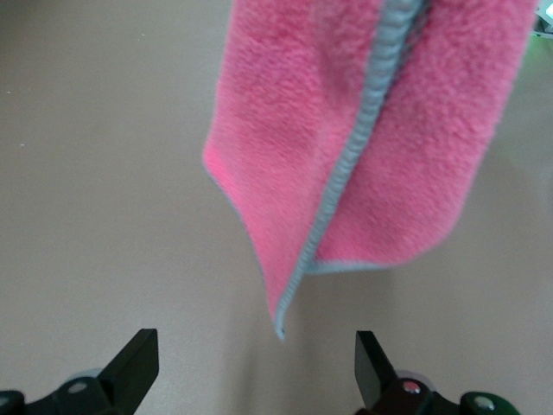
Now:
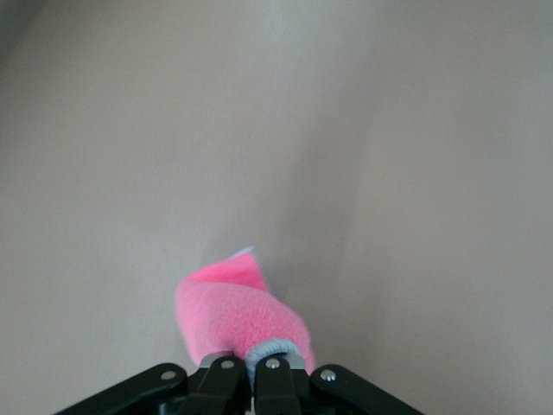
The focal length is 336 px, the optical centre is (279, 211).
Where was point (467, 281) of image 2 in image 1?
out of view
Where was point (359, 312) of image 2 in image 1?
out of view
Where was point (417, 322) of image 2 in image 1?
out of view
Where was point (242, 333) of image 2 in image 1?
moved
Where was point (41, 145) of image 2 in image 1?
out of view
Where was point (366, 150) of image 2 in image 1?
[259, 378]
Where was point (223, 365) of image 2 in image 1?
on the gripper
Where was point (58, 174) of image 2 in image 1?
out of view
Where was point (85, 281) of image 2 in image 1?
out of view
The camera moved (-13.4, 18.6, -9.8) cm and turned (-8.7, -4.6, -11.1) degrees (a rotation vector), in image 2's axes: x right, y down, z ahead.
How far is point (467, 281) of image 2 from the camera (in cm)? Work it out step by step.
In image 1: out of view, so can't triangulate
Depth by eye ≈ 40.9 cm
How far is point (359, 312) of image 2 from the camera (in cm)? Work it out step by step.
In image 1: out of view, so can't triangulate
Depth by eye ≈ 38.4 cm
